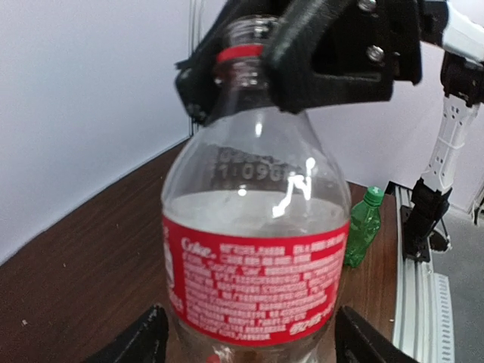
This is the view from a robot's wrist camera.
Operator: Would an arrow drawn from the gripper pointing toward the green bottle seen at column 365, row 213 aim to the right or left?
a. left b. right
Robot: b.
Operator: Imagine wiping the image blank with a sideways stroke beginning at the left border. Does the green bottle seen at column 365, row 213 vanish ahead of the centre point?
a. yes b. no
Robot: b.
